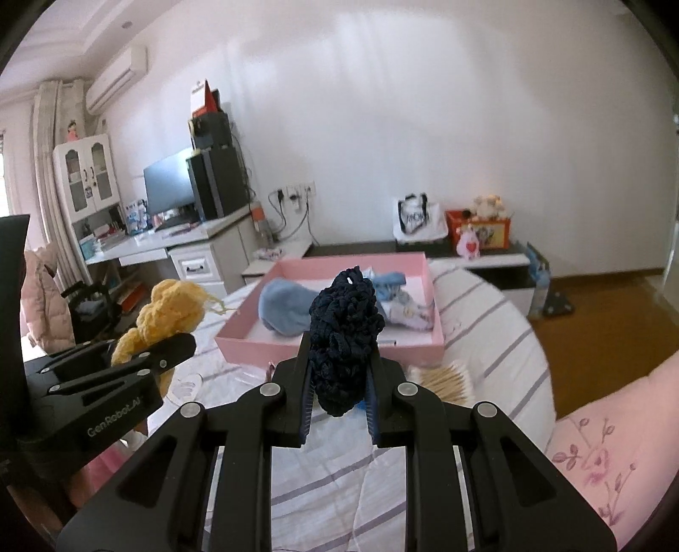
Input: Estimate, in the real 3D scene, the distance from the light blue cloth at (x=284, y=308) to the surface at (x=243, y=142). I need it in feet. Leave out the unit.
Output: 5
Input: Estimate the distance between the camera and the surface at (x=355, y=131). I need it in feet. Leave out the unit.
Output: 5
